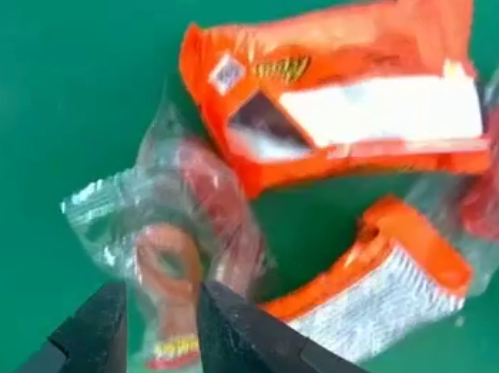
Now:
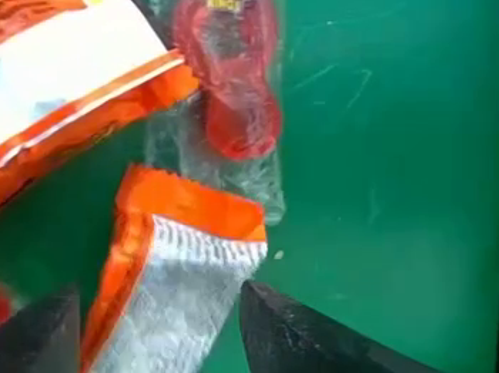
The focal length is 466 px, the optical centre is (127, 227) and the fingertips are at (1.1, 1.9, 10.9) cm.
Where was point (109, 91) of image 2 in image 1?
[431, 145]
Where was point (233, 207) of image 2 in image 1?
[452, 263]
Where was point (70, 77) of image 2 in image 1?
[407, 122]
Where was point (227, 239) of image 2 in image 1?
[437, 283]
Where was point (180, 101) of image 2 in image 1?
[467, 172]
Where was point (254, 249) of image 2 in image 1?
[452, 301]
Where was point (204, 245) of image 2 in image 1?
[420, 279]
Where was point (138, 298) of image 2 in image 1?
[358, 287]
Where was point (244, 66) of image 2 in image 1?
out of view
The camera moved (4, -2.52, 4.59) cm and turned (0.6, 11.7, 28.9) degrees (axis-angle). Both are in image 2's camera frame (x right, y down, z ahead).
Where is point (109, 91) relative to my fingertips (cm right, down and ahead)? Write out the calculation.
In image 1: (431, 145)
Lens distortion: small
With the camera's turn undone = (431, 145) rotated by (-0.6, -11.7, -28.9) degrees = (246, 55)
Disparity in x = 246 − 109 = 137 px
Pixels from centre = 246 − 127 = 119 px
Depth = (focal length × move right − pixels from centre × move ahead) / disparity = (466 × 4 − 119 × 4.59) / 137 = (1864 − 546.21) / 137 = 1317.79 / 137 = 9.6 cm
Right of the camera = (x − centre x) × depth / focal length = (109 − 127) × 9.6 / 466 = -0.4 cm
Down from the camera = (y − centre y) × depth / focal length = (91 − 227) × 9.6 / 466 = -2.8 cm
Offset = (right, down, depth) − fingertips = (-0.4, -2.8, 9.6) − (1.1, 1.9, 10.9) = (-1.5, -4.7, -1.3) cm
Would the fingertips close on that exact spot? no
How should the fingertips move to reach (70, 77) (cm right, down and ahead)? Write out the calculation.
In image 1: (407, 122)
Lens distortion: small
With the camera's turn undone = (407, 122) rotated by (-0.6, -11.7, -28.9) degrees = (219, 45)
Disparity in x = 219 − 70 = 149 px
Pixels from centre = 219 − 127 = 92 px
Depth = (focal length × move right − pixels from centre × move ahead) / disparity = (466 × 4 − 92 × 4.59) / 149 = (1864 − 422.28) / 149 = 1441.72 / 149 = 9.7 cm
Right of the camera = (x − centre x) × depth / focal length = (70 − 127) × 9.7 / 466 = -1.2 cm
Down from the camera = (y − centre y) × depth / focal length = (77 − 227) × 9.7 / 466 = -3.1 cm
Offset = (right, down, depth) − fingertips = (-1.2, -3.1, 9.7) − (1.1, 1.9, 10.9) = (-2.3, -5.0, -1.2) cm
Would the fingertips close on that exact spot? no
